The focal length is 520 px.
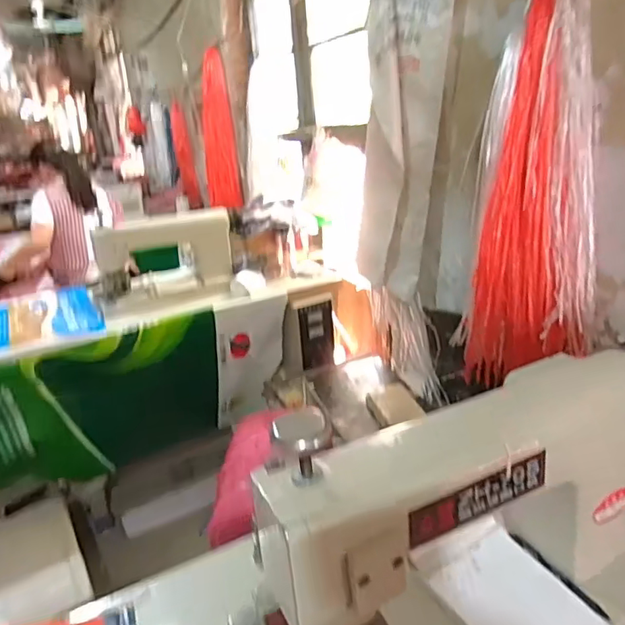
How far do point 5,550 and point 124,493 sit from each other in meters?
0.442

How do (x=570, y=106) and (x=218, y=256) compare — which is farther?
(x=218, y=256)

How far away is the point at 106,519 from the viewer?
1696mm

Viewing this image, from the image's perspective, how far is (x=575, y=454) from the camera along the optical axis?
596 mm

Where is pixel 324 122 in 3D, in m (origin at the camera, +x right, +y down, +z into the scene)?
(0.046, -0.758, 2.042)

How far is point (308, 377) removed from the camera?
69.02 inches

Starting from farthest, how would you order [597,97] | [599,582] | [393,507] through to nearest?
1. [597,97]
2. [599,582]
3. [393,507]

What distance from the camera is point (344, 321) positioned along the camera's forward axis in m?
2.196

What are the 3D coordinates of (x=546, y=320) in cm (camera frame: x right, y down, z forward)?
(49.5, 1.7, 108.3)

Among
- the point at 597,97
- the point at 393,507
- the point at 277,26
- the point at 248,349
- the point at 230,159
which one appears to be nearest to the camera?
the point at 393,507

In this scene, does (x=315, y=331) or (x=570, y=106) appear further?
(x=315, y=331)

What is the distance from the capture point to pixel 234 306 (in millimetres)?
1688

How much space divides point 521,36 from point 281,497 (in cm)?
101.5

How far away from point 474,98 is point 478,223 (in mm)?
336

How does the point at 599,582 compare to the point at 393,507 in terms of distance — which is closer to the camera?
the point at 393,507

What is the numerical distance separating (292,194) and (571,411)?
1.899m

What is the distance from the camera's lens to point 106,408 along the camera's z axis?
1.660 metres

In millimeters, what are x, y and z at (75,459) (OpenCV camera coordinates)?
(-765, 472, 1726)

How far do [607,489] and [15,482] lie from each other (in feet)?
5.432

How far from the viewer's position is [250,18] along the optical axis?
7.829 feet

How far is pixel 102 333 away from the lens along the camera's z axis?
5.032ft

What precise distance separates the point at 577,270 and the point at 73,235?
6.468 ft

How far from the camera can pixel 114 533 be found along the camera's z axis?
1665mm
